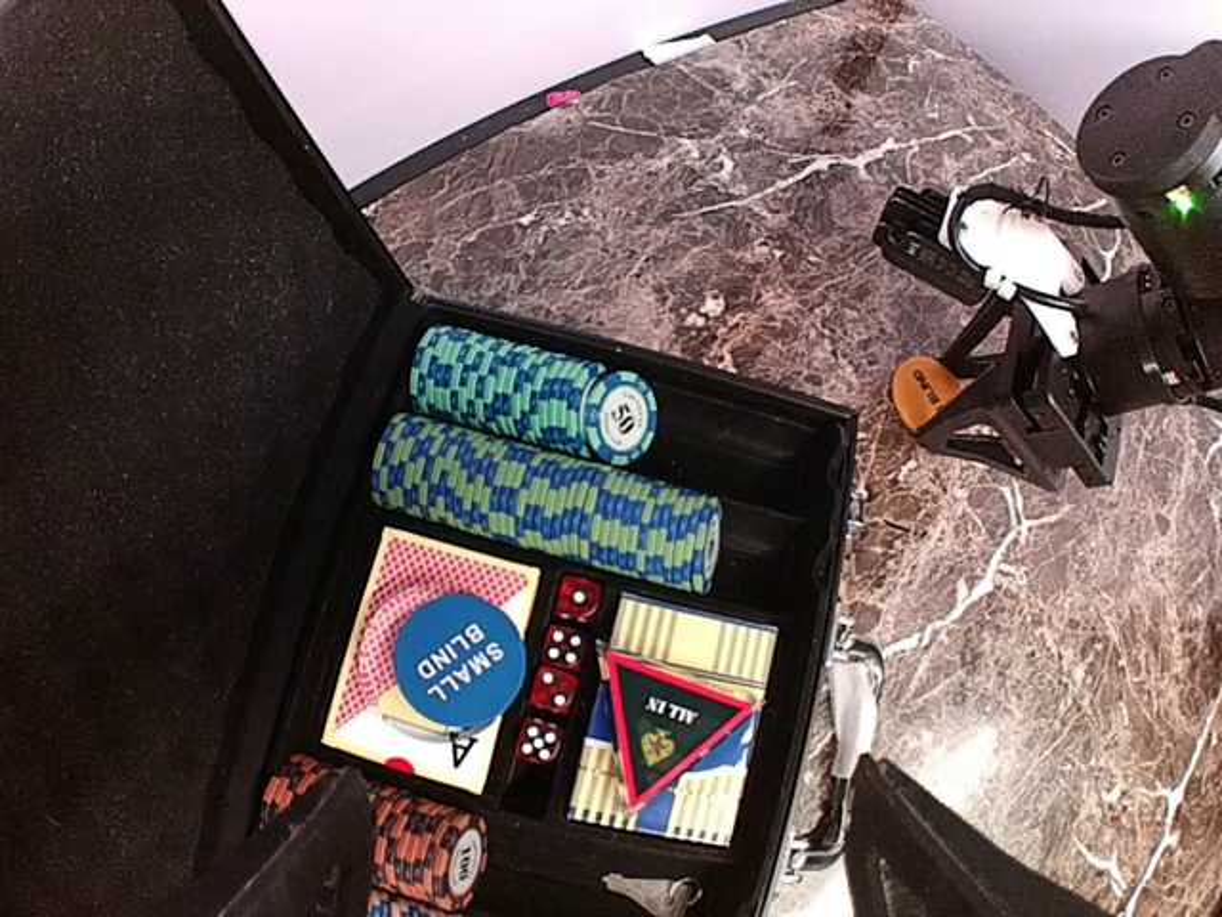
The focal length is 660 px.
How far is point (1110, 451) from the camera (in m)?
0.226
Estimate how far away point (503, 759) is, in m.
0.231
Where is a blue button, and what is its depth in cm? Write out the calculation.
Pixel: (461, 654)
Opposite edges: (412, 614), (506, 707)
Span in pixels = sqrt((506 - 412)**2 + (707 - 614)**2) = 132 px
Physical span ~ 4.8 cm
Depth = focal length * physical span / span in pixels = 660 * 4.8 / 132 = 24.0 cm
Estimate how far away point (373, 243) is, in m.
0.247
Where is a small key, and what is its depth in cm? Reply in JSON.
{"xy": [663, 893], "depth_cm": 22.7}
